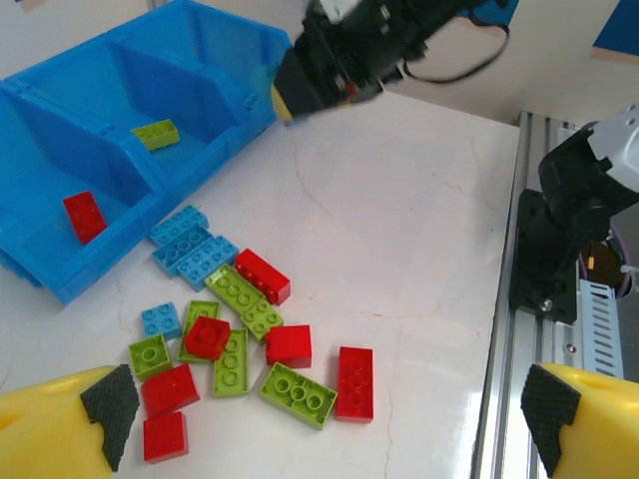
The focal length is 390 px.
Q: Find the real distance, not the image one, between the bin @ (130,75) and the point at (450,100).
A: 53.8 cm
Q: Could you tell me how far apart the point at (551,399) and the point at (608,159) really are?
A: 36.2 cm
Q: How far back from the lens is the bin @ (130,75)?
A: 56.5 cm
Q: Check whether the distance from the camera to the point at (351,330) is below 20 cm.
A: nope
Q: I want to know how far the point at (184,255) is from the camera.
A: 44.0 cm
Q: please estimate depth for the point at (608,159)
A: 35.5 cm
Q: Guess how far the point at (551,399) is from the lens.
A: 8.3 cm
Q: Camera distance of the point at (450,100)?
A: 71.8 cm
